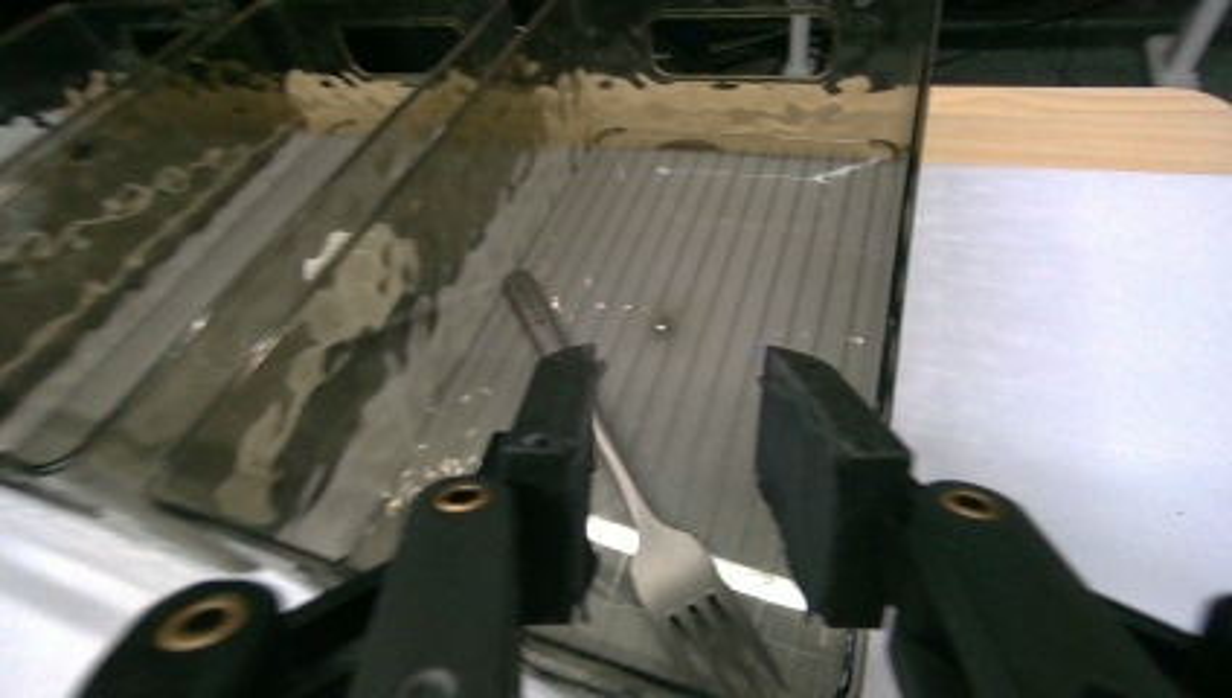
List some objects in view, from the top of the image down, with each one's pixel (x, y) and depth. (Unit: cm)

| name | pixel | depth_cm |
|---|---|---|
| clear plastic tray | [681, 228] | 27.7 |
| clear plastic tray | [120, 242] | 30.6 |
| silver metal fork | [693, 612] | 17.7 |

